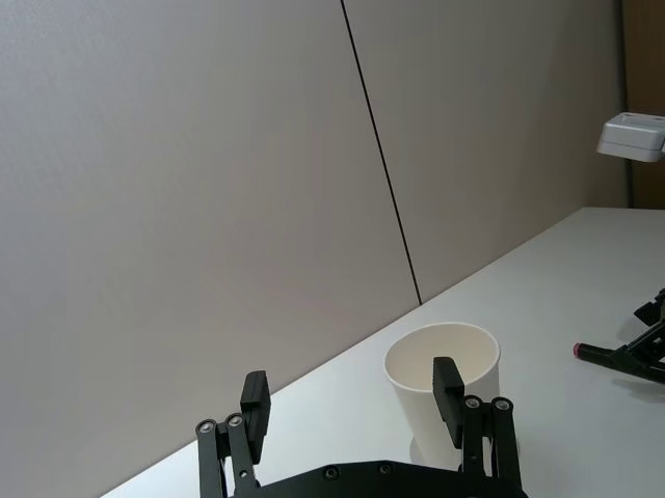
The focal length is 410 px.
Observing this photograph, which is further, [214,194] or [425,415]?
[214,194]

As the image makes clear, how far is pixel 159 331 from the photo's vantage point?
0.44 m

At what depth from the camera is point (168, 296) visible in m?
0.44

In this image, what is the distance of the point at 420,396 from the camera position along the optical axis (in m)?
0.27

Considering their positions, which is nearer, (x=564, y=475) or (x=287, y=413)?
(x=564, y=475)

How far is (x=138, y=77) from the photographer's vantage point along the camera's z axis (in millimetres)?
405

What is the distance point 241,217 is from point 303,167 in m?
0.10

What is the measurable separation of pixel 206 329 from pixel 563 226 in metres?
0.64

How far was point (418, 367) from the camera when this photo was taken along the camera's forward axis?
1.142ft

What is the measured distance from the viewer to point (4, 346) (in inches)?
14.58

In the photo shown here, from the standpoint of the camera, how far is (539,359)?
43.9cm

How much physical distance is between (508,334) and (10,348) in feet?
1.73

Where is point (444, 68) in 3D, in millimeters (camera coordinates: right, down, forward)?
(159, -251, 586)

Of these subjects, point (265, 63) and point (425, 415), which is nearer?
point (425, 415)

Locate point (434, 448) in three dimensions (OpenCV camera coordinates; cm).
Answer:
(7.4, 15.0, 29.6)

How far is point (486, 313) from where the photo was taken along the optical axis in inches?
21.82

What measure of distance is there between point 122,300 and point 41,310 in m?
0.07

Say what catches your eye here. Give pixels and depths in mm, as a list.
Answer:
- cup (473, 363): 325 mm
